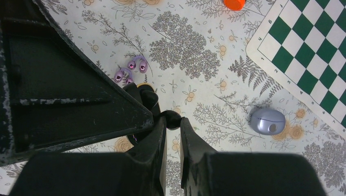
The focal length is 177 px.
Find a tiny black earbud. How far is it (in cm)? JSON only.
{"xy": [172, 118], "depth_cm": 14.8}
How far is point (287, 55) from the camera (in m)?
0.330
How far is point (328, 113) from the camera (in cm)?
36.7
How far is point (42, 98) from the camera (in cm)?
8.3
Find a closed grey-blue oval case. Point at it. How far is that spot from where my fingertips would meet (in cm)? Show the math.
Where the fingertips would meet: pixel (173, 122), depth ≈ 14.9 cm
Closed grey-blue oval case: pixel (267, 120), depth ≈ 30.3 cm
Ahead = object depth - fingertip depth = 30.3 - 14.9 = 15.4 cm
Right of the fingertips ≈ 16.1 cm
Down from the fingertips ≈ 1.8 cm
Distance = √(ahead² + right² + down²) = √(15.4² + 16.1² + 1.8²) = 22.4 cm
